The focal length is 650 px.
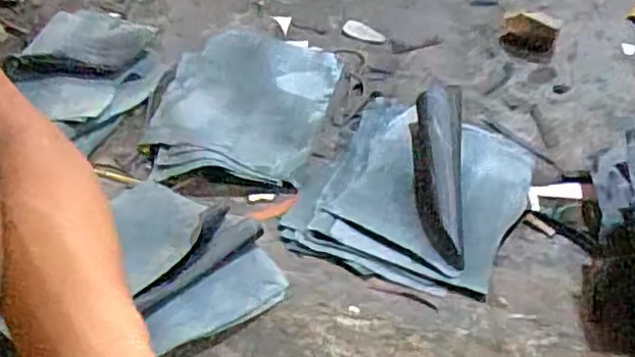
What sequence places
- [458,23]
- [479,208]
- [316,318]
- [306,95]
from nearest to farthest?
[316,318] < [479,208] < [306,95] < [458,23]

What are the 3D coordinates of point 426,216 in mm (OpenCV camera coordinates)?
(125, 44, 750)

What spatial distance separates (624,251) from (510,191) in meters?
0.186

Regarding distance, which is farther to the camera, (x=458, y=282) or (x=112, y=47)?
(x=112, y=47)

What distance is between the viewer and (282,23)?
1.034 m

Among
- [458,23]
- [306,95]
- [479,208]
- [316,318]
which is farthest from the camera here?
[458,23]

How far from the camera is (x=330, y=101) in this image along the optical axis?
36.78 inches

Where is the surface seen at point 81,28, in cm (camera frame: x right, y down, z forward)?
(-36.0, -22.9, 99.4)

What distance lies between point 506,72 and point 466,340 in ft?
1.574

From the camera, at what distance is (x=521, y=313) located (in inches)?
26.36

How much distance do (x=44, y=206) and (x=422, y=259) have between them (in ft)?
1.510

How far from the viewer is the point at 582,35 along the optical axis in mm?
1028

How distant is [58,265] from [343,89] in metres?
0.672

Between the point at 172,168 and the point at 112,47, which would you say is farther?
the point at 112,47

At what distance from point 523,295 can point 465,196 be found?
14.2 centimetres

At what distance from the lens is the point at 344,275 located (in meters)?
0.704

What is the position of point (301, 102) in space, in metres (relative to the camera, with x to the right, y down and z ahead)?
(-0.022, -0.107, 0.920)

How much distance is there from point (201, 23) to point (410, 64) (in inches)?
13.27

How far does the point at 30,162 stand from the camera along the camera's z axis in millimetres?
365

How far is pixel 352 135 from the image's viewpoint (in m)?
0.880

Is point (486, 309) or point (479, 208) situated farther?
point (479, 208)

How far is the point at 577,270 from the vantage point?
0.747 metres

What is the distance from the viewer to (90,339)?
0.308 metres
